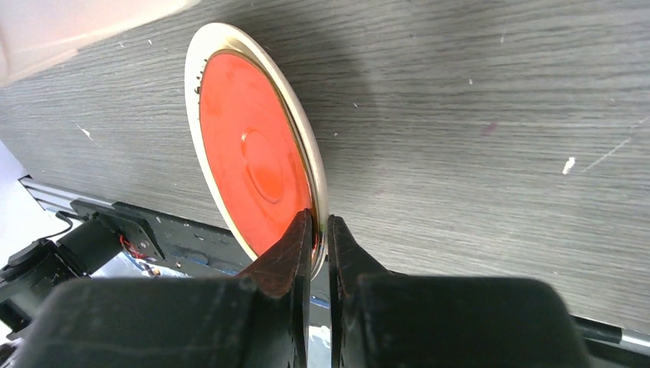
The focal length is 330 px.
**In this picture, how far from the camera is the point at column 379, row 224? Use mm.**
215

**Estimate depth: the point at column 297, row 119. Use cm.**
13.4

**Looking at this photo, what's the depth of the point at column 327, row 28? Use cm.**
15.6

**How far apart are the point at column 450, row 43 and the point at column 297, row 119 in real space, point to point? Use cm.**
6.9

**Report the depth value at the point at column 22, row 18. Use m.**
0.089

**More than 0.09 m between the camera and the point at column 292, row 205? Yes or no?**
Yes.

